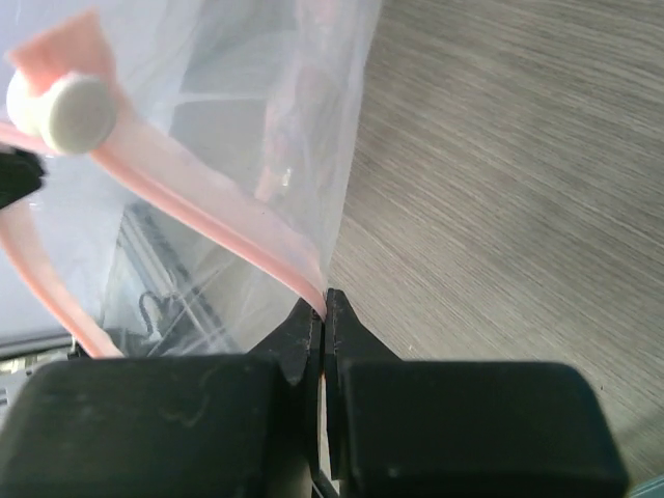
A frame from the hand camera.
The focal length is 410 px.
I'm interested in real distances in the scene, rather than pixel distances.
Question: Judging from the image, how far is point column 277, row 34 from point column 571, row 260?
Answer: Looks like 33.8 cm.

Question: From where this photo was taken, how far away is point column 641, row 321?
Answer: Estimated at 21.9 cm.

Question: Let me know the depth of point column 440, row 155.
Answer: Its depth is about 29.7 cm.

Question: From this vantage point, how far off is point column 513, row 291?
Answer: It's 26.6 cm away.

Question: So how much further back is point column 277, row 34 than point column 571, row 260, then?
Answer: About 16.1 cm further away.

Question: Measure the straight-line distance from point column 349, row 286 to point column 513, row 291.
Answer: It's about 14.3 cm.

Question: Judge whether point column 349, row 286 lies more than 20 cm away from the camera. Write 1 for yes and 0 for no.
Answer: 1

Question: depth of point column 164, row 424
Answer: It's roughly 3.1 cm from the lens.

